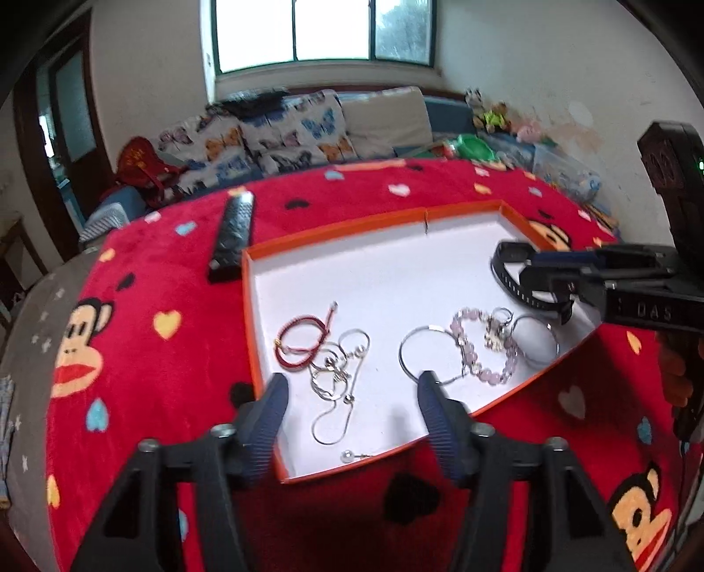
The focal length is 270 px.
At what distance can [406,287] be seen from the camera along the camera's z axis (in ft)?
0.746

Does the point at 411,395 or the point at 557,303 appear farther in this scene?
the point at 557,303

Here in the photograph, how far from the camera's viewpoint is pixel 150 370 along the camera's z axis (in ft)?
0.559

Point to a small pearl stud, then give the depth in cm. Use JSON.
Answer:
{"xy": [350, 456], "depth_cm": 14.1}

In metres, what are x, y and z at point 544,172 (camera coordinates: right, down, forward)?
(1.173, -0.819, 1.201)

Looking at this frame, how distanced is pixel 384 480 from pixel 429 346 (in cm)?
9.9

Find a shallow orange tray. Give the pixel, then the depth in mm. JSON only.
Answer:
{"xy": [335, 229], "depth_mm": 243}

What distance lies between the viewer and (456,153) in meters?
1.363

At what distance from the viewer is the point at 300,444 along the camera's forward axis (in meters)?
0.146

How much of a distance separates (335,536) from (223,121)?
66.72 inches

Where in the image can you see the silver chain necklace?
(339,387)

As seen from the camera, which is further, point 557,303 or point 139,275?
point 139,275

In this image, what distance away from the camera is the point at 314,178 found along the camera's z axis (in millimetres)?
386

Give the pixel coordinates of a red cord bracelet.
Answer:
(298, 347)

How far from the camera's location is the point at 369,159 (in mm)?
1416

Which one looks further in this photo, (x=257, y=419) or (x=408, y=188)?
(x=408, y=188)

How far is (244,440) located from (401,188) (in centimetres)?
37.0

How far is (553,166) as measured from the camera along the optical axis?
1127mm

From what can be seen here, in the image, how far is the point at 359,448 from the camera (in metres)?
0.144

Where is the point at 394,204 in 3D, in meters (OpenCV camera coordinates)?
(0.053, -0.129, 0.326)

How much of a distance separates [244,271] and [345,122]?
1.585m
